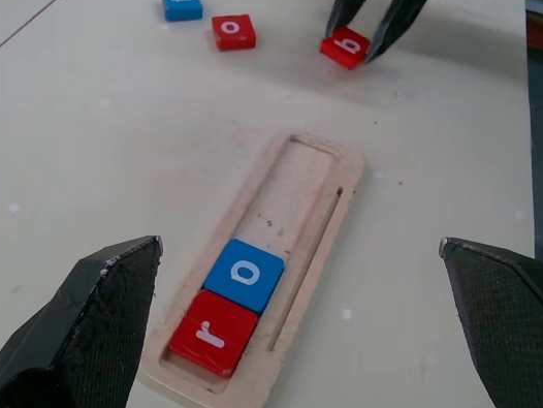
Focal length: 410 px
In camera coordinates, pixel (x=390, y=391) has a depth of 18.4 centimeters.
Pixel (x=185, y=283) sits 20.3 centimeters from the camera.
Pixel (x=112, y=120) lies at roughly 26.6 centimeters from the camera.
